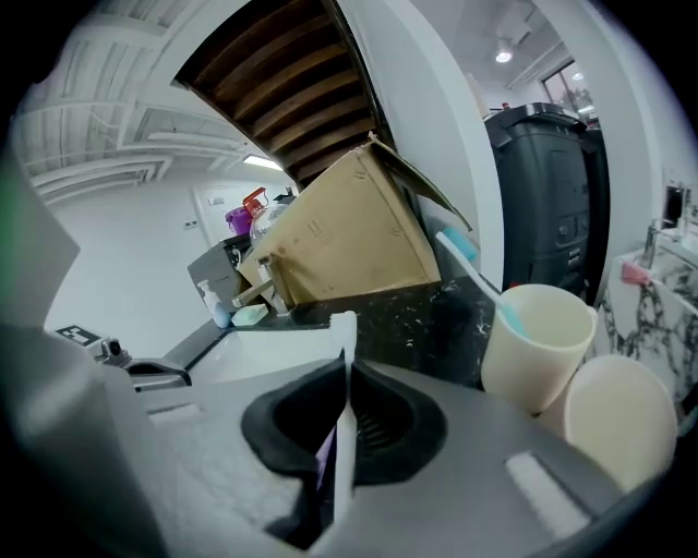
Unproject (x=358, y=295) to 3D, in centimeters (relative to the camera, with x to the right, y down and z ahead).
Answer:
(2.0, 4.3, 41.3)

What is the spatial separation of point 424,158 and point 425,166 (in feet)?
0.175

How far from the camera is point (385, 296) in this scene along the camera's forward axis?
1.199ft

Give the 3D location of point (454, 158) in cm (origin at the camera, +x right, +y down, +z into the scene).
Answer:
(37.6, -43.7, 46.0)

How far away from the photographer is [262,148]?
4.573 ft

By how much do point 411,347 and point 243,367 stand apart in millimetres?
328

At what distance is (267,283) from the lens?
0.376 meters

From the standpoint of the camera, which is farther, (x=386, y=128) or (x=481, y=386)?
(x=386, y=128)

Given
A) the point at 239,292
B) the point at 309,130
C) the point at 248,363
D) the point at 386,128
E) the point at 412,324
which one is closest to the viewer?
the point at 412,324

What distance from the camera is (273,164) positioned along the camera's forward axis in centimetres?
257.0

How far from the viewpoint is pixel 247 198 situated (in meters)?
0.505

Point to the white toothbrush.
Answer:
(341, 337)

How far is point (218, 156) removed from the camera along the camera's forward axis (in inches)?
67.03

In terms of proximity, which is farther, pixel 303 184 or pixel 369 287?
pixel 303 184

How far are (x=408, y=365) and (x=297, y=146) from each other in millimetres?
2270

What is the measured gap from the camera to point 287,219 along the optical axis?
34.3cm

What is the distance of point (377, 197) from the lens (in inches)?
10.73

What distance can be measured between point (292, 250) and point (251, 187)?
3.468 m
